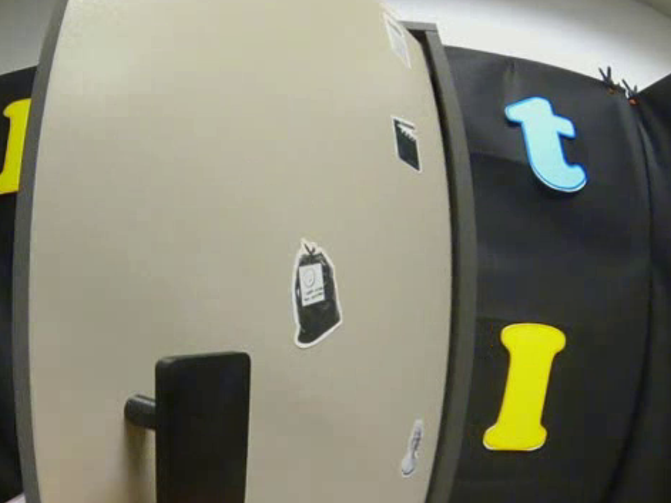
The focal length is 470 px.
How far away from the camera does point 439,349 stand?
34.2 cm

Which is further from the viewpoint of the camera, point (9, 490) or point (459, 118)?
point (9, 490)

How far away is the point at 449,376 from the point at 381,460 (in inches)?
4.96

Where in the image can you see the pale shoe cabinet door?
[224,190]

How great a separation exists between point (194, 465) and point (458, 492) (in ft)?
2.944

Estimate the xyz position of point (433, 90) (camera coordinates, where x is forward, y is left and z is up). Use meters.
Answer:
(0.397, -0.096, 0.169)

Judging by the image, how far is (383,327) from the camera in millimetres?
255

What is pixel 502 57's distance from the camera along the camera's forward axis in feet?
3.150

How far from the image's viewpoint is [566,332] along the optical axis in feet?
2.796

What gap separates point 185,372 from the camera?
9.9 cm

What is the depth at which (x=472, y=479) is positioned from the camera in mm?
806

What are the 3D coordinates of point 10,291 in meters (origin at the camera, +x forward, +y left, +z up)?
(0.796, 0.663, -0.066)

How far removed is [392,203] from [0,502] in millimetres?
1072

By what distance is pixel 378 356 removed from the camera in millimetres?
249

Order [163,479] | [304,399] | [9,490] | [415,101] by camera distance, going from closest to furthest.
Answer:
[163,479] → [304,399] → [415,101] → [9,490]

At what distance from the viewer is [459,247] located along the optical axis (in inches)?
14.72

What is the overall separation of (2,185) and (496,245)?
1.046 meters

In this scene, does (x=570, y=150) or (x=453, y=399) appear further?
(x=570, y=150)
